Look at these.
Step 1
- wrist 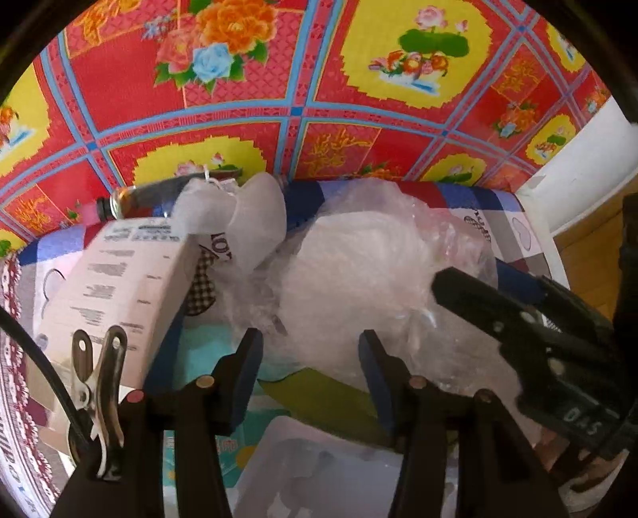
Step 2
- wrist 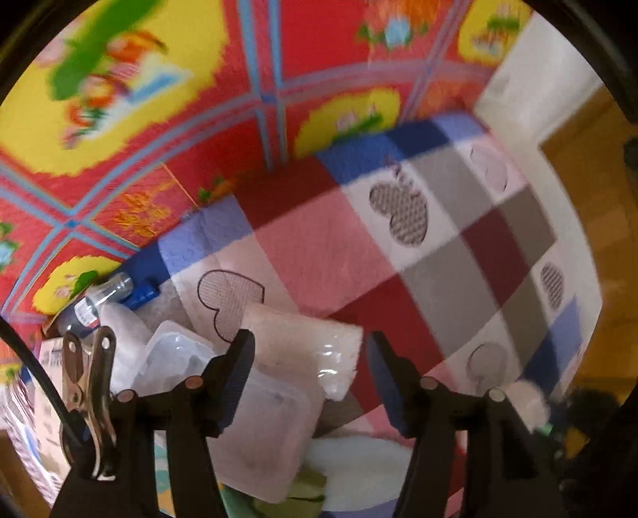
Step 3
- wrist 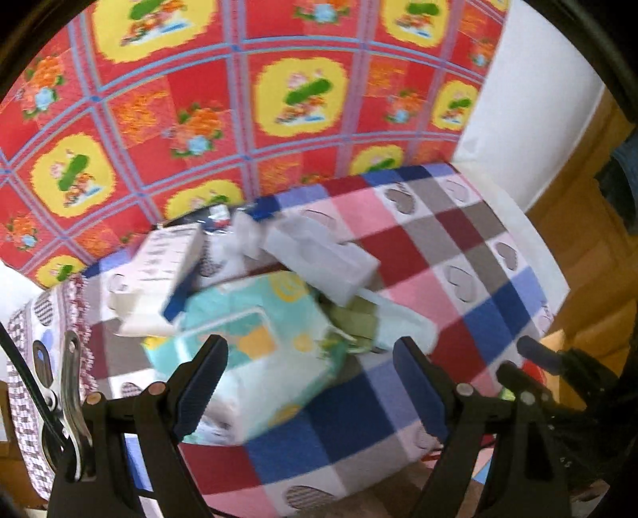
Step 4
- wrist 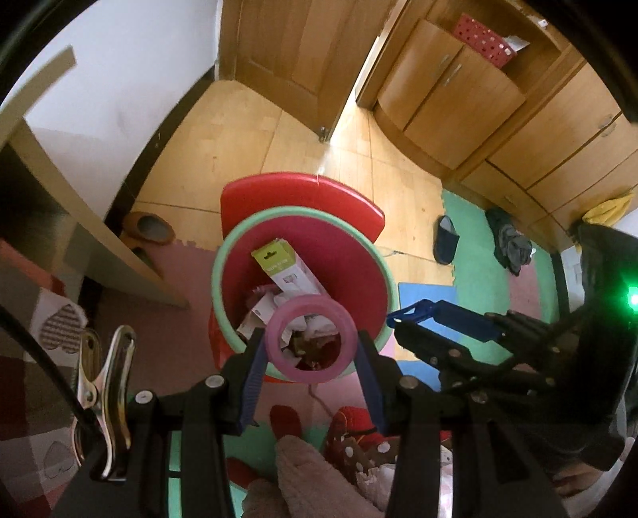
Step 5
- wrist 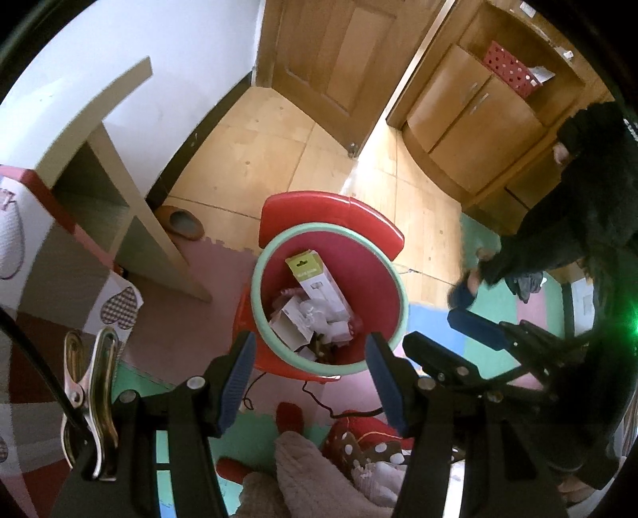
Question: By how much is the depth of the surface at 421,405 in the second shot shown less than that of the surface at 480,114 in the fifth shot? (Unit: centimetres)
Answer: 64.7

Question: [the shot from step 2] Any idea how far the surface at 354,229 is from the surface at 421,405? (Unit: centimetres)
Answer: 13.5

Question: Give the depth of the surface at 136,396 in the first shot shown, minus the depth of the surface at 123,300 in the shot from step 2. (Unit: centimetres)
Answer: -9.6

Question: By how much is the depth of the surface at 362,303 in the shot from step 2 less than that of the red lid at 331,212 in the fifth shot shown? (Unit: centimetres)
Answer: 26.5

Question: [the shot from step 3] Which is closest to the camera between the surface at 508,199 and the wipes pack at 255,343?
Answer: wipes pack at 255,343

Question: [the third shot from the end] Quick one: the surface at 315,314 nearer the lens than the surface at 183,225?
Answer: Yes

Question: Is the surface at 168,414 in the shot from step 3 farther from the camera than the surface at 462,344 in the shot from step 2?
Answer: No

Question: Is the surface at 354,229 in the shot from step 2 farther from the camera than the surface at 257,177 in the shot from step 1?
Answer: Yes

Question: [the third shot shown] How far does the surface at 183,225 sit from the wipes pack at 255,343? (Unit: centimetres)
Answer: 18.2

